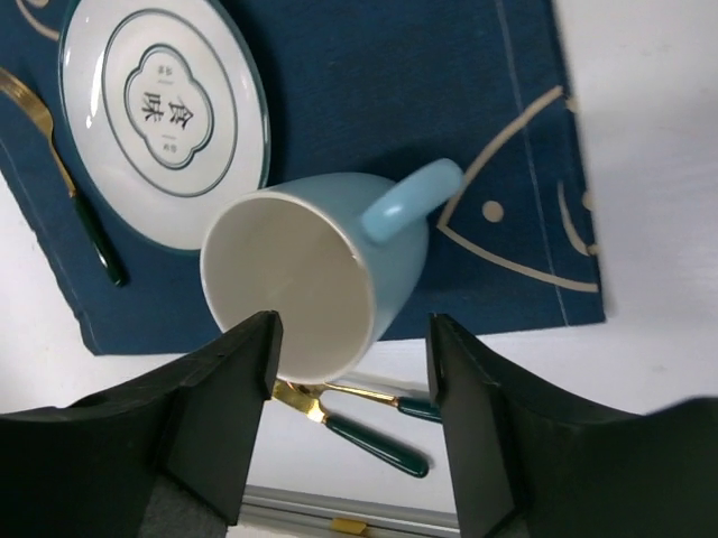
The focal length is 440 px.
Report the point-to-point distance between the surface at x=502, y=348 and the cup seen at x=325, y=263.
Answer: 11.4 cm.
